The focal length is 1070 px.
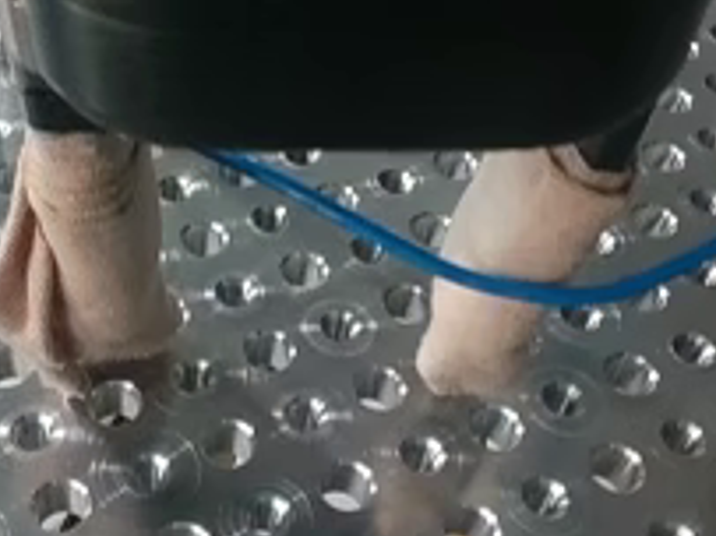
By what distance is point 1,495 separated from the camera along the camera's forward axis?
0.162 m

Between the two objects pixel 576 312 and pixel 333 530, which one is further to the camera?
pixel 576 312

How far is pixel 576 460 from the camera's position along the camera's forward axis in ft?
0.596

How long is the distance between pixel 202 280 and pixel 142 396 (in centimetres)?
2.7

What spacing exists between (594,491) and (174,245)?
0.085 metres

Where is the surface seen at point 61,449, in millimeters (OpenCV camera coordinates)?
(-47, 29, 168)

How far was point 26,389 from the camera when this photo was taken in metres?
0.174

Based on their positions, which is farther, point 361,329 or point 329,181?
point 329,181

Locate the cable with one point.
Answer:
[544,294]

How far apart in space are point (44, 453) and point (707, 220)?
0.137 metres

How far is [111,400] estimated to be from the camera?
176 mm

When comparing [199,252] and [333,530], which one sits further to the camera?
[199,252]

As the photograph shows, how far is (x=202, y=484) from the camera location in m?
0.168

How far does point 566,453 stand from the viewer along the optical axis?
18.2 centimetres

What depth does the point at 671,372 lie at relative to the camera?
0.197m

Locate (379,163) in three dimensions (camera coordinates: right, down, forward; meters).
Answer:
(0.004, -0.021, 0.221)

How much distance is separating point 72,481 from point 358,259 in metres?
0.069

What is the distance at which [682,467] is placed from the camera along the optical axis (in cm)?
18.4
